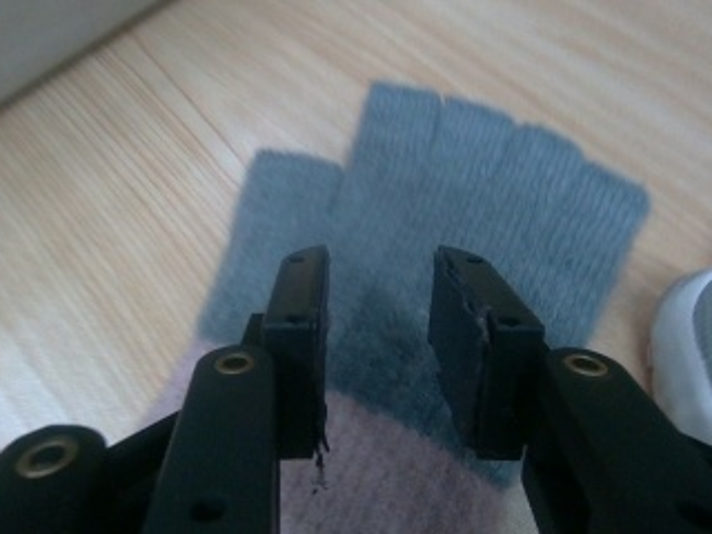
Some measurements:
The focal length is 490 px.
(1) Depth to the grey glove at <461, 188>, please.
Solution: ~14.5cm
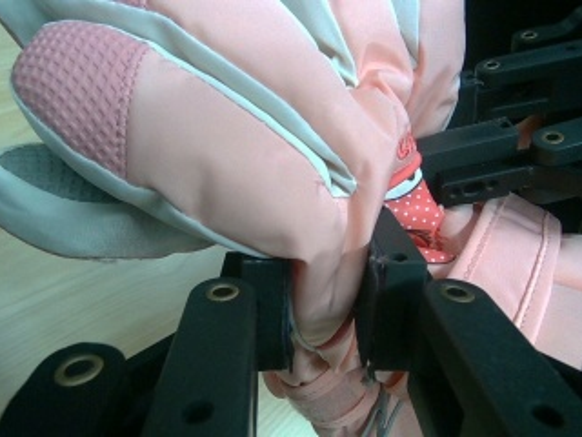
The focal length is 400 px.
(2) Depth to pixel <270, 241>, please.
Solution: ~7.7cm
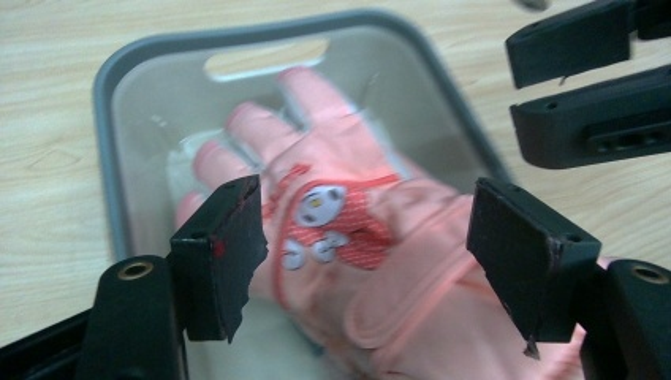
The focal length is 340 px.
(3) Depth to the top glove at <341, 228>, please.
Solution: ~14.2cm
